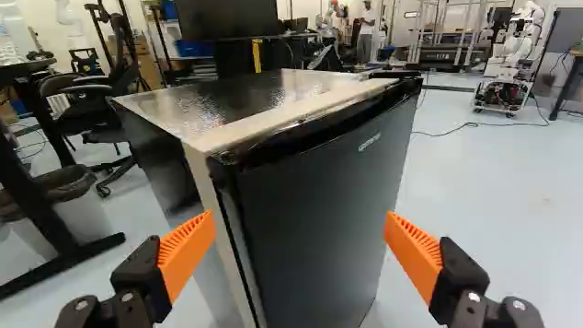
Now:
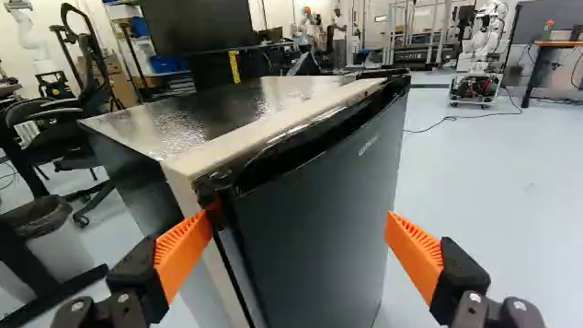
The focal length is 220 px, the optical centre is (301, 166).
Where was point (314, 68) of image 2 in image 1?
[335, 62]
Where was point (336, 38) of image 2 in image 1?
[362, 32]
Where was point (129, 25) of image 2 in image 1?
[158, 7]
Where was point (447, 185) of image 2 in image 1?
[458, 192]
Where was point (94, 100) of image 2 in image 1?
[123, 79]
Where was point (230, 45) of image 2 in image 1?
[254, 33]
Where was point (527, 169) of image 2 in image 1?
[545, 184]
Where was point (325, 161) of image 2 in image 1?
[325, 153]
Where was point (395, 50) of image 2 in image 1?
[423, 48]
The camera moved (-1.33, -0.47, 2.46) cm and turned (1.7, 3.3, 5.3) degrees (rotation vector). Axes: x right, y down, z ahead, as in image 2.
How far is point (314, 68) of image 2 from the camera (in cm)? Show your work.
In image 1: (335, 62)
Lens distortion: small
Without the rotation = (335, 62) rotated by (-1.7, -3.3, -5.3) degrees = (313, 68)
Shift in x = 313 - 314 = -1 px, too small to triangulate
Depth by eye ≈ 528.1 cm
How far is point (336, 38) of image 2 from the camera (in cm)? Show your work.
In image 1: (362, 32)
Lens distortion: small
Without the rotation = (362, 32) rotated by (-1.7, -3.3, -5.3) degrees = (336, 38)
Shift in x = 336 - 336 = 0 px, too small to triangulate
Depth by eye ≈ 652.4 cm
